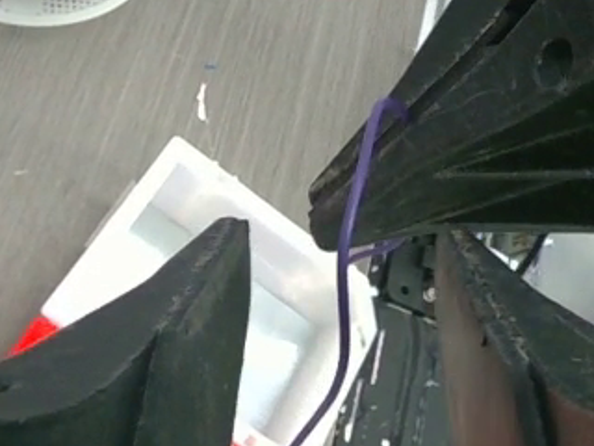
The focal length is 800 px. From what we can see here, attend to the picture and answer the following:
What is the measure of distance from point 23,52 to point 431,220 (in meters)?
0.392

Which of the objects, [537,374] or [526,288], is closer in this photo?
[537,374]

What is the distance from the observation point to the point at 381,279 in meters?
0.578

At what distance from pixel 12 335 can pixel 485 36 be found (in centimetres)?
38.1

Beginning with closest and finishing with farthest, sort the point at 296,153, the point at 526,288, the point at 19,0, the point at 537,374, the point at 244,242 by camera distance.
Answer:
the point at 537,374 < the point at 526,288 < the point at 244,242 < the point at 19,0 < the point at 296,153

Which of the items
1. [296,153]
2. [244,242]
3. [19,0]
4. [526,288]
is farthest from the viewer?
[296,153]

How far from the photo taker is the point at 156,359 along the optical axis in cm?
8.5

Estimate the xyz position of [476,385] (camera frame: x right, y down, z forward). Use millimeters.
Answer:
(22, 19, 98)

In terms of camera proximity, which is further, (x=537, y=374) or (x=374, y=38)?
(x=374, y=38)

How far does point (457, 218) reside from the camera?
0.628 ft

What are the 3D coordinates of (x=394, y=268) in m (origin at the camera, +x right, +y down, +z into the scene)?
(0.071, 0.032, 0.580)

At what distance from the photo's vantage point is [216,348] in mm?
113

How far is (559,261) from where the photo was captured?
2.163 feet

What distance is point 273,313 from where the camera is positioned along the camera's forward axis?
0.534m

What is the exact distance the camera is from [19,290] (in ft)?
1.554

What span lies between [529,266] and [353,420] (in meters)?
0.204

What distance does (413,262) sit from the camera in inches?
23.19

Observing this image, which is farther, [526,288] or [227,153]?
[227,153]

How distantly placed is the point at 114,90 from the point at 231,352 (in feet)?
1.421

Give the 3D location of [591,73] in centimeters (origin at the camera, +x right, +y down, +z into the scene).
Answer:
(5.0, -2.5, 13.0)

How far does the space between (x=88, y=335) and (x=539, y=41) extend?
0.092 meters

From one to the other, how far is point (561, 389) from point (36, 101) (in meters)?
0.482

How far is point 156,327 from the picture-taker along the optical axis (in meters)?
0.095
